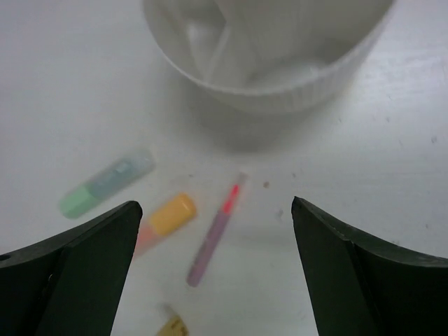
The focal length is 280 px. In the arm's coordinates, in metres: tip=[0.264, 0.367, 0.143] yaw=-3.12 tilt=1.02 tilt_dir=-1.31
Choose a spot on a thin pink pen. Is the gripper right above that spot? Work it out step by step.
Thin pink pen: pixel (215, 232)
Where the gripper would land: (260, 202)
Gap right in the image ≈ -0.041 m
Gap up in the image ≈ -0.026 m
Image right, in the arm's axes = (cos(yaw), sin(yaw)) = (cos(-3.12), sin(-3.12)) = (-1.000, -0.022)
Image up, in the arm's axes = (-sin(yaw), cos(yaw)) = (0.022, -1.000)
Move = gap right * image right + gap up * image up = -0.041 * (-1.000, -0.022) + (-0.026) * (0.022, -1.000) = (0.040, 0.027) m
New position = tip + move = (0.264, 0.367) + (0.040, 0.027) = (0.304, 0.394) m
Distance to move = sqrt(0.040^2 + 0.027^2) = 0.048 m
Lined up (within 0.02 m)? 0.048 >= 0.02, so no
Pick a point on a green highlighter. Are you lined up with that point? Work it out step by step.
Green highlighter: pixel (137, 164)
Where the gripper would land: (260, 202)
Gap right in the image ≈ -0.115 m
Gap up in the image ≈ 0.037 m
Image right, in the arm's axes = (cos(yaw), sin(yaw)) = (cos(-3.12), sin(-3.12)) = (-1.000, -0.022)
Image up, in the arm's axes = (-sin(yaw), cos(yaw)) = (0.022, -1.000)
Move = gap right * image right + gap up * image up = -0.115 * (-1.000, -0.022) + 0.037 * (0.022, -1.000) = (0.116, -0.034) m
New position = tip + move = (0.264, 0.367) + (0.116, -0.034) = (0.380, 0.333) m
Distance to move = sqrt(0.116^2 + (-0.034)^2) = 0.121 m
Lined up (within 0.02 m)? 0.121 >= 0.02, so no
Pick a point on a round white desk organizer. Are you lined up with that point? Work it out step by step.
Round white desk organizer: pixel (269, 57)
Where the gripper would land: (260, 202)
Gap right in the image ≈ 0.020 m
Gap up in the image ≈ 0.109 m
Image right, in the arm's axes = (cos(yaw), sin(yaw)) = (cos(-3.12), sin(-3.12)) = (-1.000, -0.022)
Image up, in the arm's axes = (-sin(yaw), cos(yaw)) = (0.022, -1.000)
Move = gap right * image right + gap up * image up = 0.020 * (-1.000, -0.022) + 0.109 * (0.022, -1.000) = (-0.018, -0.109) m
New position = tip + move = (0.264, 0.367) + (-0.018, -0.109) = (0.246, 0.258) m
Distance to move = sqrt((-0.018)^2 + (-0.109)^2) = 0.110 m
Lined up (within 0.02 m)? 0.110 >= 0.02, so no
